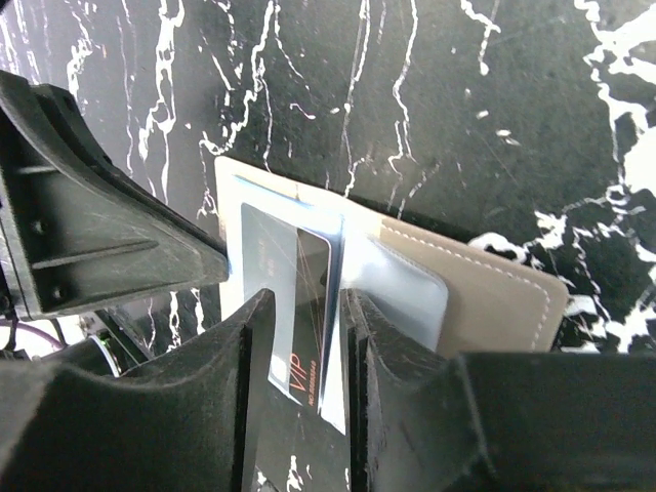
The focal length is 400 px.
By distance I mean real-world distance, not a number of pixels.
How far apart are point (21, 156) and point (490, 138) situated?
0.175 m

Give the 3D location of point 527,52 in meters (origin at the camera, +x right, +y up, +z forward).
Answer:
(0.049, 0.049, 0.099)

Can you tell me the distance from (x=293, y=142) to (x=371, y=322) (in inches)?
3.44

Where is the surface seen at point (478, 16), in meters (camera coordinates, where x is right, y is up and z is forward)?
(0.039, 0.061, 0.104)

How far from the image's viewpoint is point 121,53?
0.234m

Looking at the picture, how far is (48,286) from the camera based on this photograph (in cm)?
17.0

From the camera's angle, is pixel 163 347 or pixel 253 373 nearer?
pixel 253 373

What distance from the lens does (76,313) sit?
17.3cm

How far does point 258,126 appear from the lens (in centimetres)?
17.2

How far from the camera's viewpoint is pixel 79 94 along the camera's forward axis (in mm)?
293

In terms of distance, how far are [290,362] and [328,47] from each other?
0.136 metres

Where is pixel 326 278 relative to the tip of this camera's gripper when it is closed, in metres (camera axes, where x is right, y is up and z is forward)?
(0.007, 0.005, 0.012)

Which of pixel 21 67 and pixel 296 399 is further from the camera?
pixel 21 67

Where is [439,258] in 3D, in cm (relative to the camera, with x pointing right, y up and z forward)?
(3.5, -0.3, 12.7)

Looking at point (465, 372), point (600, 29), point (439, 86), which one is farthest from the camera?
point (439, 86)

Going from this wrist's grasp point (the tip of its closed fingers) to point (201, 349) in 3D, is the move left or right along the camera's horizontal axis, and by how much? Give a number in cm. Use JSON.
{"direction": "left", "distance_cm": 1.9}

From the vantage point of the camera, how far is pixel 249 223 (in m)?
0.185

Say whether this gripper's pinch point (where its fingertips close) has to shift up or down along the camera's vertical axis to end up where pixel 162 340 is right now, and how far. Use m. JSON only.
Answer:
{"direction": "down", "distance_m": 0.056}

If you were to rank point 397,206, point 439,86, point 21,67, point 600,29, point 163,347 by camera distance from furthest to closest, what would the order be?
point 21,67 → point 163,347 → point 397,206 → point 439,86 → point 600,29

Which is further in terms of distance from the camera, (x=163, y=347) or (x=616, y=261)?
(x=163, y=347)

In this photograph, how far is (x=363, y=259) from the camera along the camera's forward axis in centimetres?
14.7

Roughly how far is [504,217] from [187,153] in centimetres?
16.8

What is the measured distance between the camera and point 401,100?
125 mm

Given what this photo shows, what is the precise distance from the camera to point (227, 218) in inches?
7.87

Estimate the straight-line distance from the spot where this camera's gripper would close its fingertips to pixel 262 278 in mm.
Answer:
44

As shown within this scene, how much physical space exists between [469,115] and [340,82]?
48 mm

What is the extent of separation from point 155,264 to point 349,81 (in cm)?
11.7
